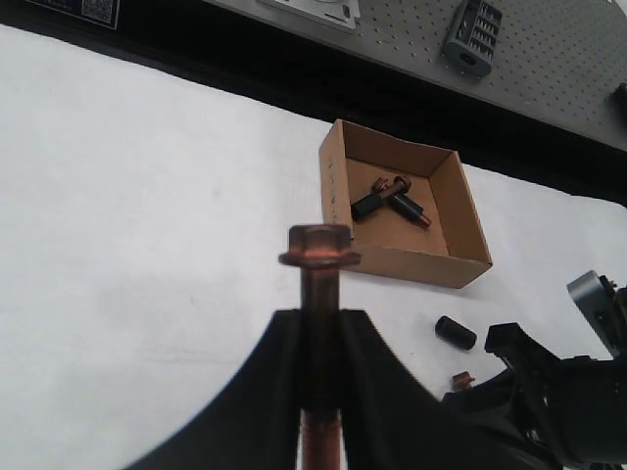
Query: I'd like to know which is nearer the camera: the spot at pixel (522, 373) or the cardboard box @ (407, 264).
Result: the spot at pixel (522, 373)
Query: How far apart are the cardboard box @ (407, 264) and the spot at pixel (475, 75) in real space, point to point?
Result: 324 mm
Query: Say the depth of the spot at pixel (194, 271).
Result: 383 mm
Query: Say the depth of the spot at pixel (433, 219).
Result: 524 mm
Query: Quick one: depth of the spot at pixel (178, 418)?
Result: 319 mm
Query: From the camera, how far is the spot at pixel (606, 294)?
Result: 284 mm
